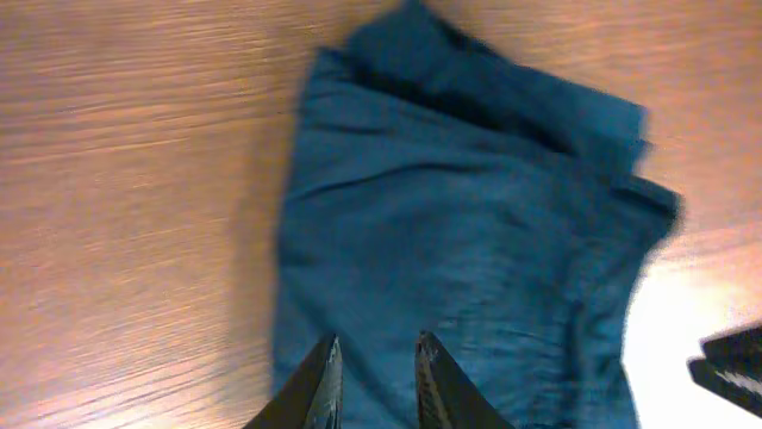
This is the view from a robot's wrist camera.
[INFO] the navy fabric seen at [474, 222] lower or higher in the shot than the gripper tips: Higher
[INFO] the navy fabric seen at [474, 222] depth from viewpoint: 27.5 cm
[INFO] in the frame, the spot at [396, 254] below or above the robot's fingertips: Above
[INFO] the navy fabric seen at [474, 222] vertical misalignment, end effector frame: 5.4 cm down
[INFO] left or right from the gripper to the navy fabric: Right
